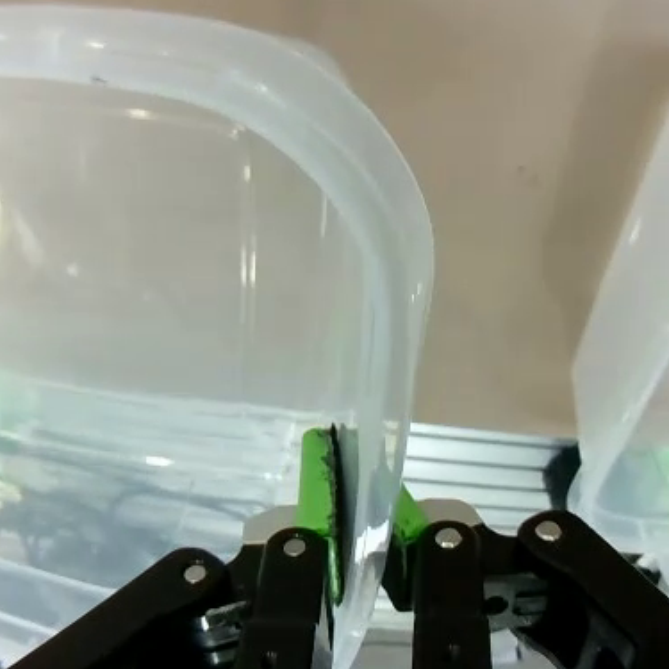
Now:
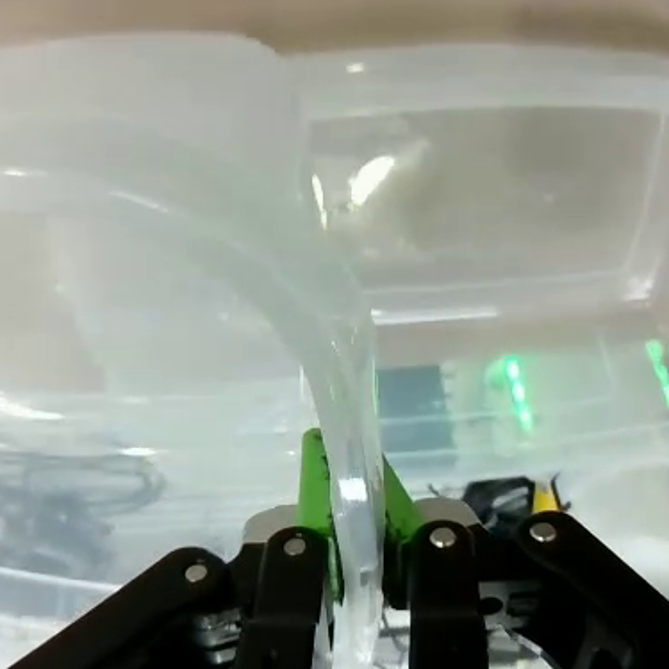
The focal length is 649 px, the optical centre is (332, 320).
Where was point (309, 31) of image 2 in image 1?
out of view
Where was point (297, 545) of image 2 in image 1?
on the gripper
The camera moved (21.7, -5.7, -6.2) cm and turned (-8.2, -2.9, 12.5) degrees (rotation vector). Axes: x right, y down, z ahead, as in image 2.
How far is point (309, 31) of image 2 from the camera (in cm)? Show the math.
Match in image 1: out of view, so can't triangulate
Estimated depth: about 26.4 cm
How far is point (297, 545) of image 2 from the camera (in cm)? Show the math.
Match in image 1: it moves with the camera, so can't triangulate
Estimated depth: about 11.2 cm
